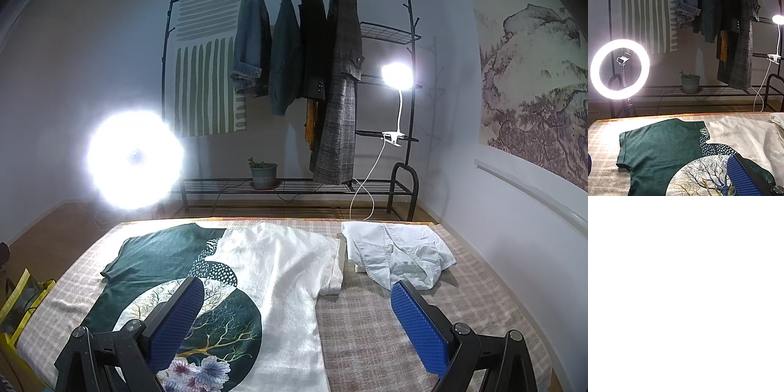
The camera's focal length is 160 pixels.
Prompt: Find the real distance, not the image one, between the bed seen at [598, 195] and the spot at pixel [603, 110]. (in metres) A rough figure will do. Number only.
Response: 1.3

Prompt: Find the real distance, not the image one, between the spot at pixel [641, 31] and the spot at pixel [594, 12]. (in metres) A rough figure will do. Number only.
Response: 0.8

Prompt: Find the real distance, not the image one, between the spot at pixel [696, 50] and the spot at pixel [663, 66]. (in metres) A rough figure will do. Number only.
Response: 0.4

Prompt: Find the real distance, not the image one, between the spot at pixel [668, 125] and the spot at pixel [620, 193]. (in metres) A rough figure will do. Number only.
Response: 0.3

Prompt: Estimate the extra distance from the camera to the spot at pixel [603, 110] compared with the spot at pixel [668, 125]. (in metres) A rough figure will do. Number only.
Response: 0.8

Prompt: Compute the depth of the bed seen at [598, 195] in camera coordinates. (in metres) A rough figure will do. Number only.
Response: 0.3

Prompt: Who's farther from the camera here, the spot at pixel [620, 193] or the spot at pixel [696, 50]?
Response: spot at pixel [696, 50]

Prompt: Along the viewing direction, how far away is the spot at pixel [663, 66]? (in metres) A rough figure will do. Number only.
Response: 1.6

